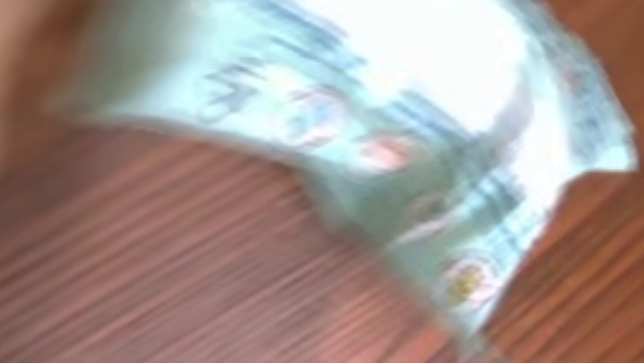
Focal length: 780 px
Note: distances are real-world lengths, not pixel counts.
Between the spot at pixel (537,242) and the spot at pixel (549,185), the distance is 1.7 cm.
Taking depth into account, the spot at pixel (630,3) and the spot at pixel (459,354) are 10.6 cm apart.
Of the spot at pixel (537,242) and the spot at pixel (120,130), the lower depth value goes to the spot at pixel (120,130).
The picture puts the spot at pixel (549,185) at a depth of 21.7 cm.
The straight-line distance between the spot at pixel (120,130) and the spot at pixel (549,325) is 13.8 cm.
